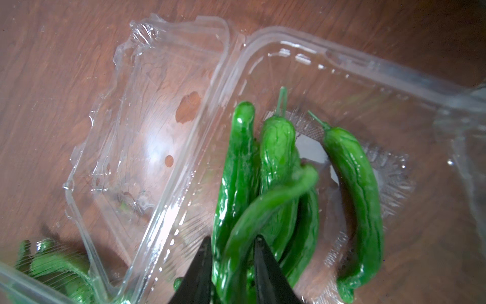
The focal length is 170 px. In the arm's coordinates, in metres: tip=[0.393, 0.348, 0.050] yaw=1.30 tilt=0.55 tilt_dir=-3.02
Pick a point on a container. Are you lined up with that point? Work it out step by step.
Container: pixel (142, 184)
Spot straight below the gripper: (248, 225)
Offset right in the image ≈ -0.095 m
Offset up in the image ≈ 0.024 m
Image right, in the arm's axes = (cos(yaw), sin(yaw)) = (cos(1.30), sin(1.30)) = (0.267, 0.964)
Image up, in the arm's axes = (-sin(yaw), cos(yaw)) = (-0.964, 0.267)
Move = offset right × image right + offset up × image up = -0.095 × (0.267, 0.964) + 0.024 × (-0.964, 0.267) = (-0.049, -0.085) m
New position = tip + move = (0.393, 0.348) + (-0.049, -0.085) = (0.344, 0.263) m
Length of the move = √((-0.049)² + (-0.085)²) = 0.098 m
Lined up (within 0.02 m)? 0.098 ≥ 0.02, so no
